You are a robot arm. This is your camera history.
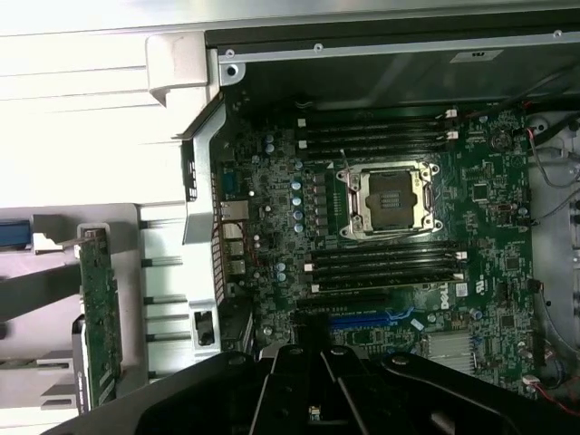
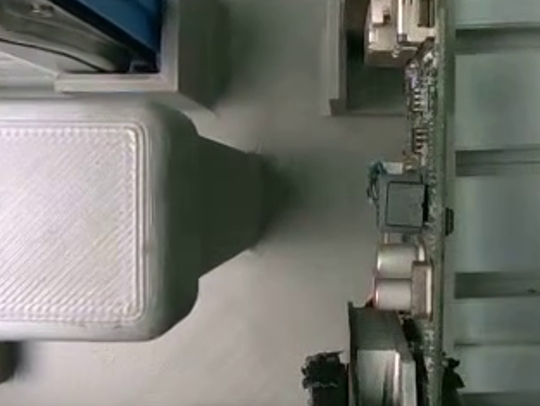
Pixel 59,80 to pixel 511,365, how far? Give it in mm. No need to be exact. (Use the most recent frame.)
Looks like 162 millimeters.
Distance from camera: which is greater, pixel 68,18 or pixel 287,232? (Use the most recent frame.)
That would be pixel 287,232.
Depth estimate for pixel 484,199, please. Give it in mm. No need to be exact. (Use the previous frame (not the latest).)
Roughly 354 millimeters from the viewpoint.
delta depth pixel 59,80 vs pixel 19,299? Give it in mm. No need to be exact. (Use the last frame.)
102 millimeters behind.
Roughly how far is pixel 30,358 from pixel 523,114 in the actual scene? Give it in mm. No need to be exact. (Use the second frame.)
179 millimeters or so.
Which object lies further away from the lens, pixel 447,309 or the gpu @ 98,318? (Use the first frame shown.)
It's pixel 447,309.
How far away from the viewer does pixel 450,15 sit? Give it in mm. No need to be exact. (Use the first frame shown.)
It's about 201 millimeters away.
